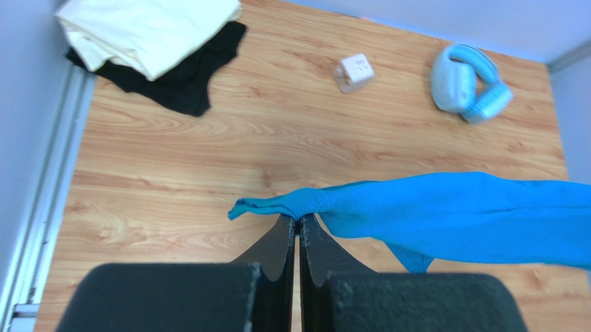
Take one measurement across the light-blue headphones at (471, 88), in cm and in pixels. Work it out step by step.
True span ≈ 18.7 cm
Opposite edges: (436, 58), (499, 113)
Apparent span = √((499 - 436)² + (113 - 58)²) = 84 px
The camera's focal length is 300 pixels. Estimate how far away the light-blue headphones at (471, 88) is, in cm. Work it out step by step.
Distance from the camera = focal length · true span / apparent span = 300 · 18.7 / 84 = 66.8 cm
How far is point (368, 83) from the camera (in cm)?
68.5
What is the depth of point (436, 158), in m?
0.680
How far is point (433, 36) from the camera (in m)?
0.771
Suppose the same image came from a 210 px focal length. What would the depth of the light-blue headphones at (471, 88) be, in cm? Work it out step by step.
Distance from the camera = focal length · true span / apparent span = 210 · 18.7 / 84 = 46.8 cm
